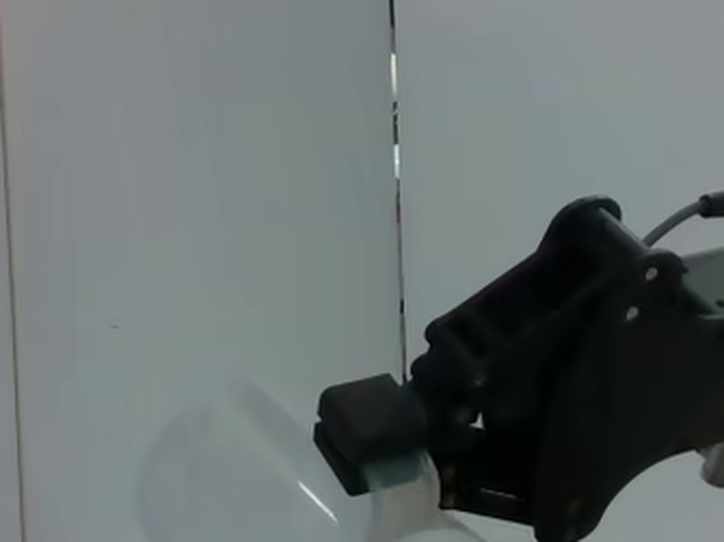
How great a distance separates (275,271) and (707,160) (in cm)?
27.7

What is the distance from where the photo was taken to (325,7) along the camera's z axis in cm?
88.0

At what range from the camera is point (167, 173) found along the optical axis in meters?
0.73

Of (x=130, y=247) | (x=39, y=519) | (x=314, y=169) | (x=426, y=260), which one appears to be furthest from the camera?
(x=426, y=260)

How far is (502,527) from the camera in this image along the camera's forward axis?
36.62 inches

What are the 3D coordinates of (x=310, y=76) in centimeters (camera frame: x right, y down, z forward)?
(-3.4, -12.6, 86.2)

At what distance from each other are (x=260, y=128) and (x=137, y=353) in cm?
17.9

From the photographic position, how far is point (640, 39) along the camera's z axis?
87.2 cm

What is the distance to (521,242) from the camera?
3.011ft

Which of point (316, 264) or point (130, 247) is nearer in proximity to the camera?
point (130, 247)

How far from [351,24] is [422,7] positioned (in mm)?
66

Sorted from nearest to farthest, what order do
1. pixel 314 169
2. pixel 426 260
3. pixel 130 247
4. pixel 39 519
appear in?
pixel 39 519, pixel 130 247, pixel 314 169, pixel 426 260

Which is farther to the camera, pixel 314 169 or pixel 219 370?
pixel 314 169

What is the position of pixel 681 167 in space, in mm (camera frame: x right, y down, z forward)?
(199, -64, 863)

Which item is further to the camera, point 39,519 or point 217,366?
point 217,366

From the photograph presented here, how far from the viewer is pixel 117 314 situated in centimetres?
69.2

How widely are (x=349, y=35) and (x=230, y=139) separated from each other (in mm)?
163

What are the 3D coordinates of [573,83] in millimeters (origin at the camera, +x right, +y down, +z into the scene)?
(137, -123, 895)

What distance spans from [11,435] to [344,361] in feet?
1.03

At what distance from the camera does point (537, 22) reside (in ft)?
2.97

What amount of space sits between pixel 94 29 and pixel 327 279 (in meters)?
0.26

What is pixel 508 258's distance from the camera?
3.026 ft

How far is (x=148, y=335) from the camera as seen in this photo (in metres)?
0.71
